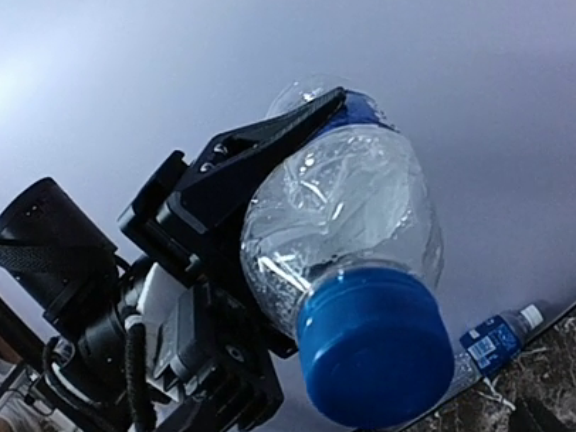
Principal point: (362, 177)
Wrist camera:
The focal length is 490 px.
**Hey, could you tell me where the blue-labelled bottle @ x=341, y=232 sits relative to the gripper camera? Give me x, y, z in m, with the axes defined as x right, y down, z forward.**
-0.005, 0.014, 0.125

